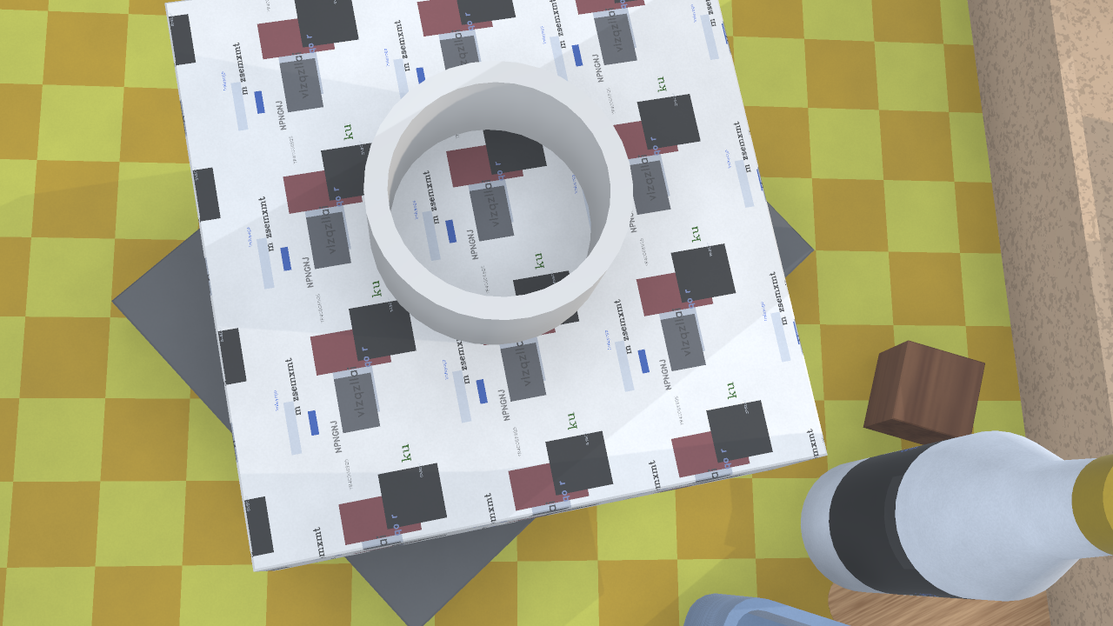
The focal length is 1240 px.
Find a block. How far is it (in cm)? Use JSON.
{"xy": [923, 394], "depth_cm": 55.2}
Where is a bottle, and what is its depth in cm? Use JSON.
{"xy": [959, 518], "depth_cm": 42.0}
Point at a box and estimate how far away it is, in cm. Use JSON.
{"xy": [483, 218], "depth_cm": 46.7}
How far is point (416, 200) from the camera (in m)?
0.466
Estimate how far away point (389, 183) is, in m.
0.434
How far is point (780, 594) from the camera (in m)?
0.564
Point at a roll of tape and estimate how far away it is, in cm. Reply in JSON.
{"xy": [532, 117], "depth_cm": 45.4}
